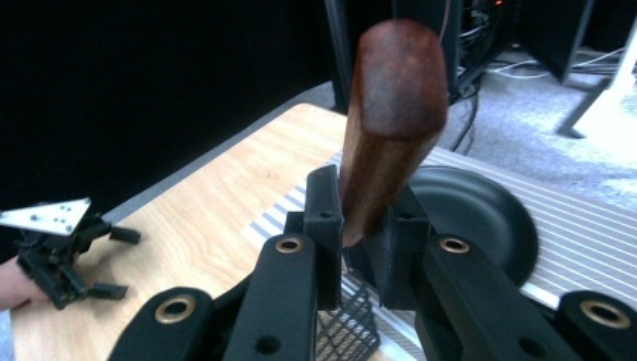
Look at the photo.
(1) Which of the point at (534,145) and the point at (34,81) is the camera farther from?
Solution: the point at (534,145)
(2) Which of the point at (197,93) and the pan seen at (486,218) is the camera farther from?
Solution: the point at (197,93)
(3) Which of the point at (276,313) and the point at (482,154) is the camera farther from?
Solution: the point at (482,154)
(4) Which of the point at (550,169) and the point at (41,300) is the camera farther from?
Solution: the point at (550,169)
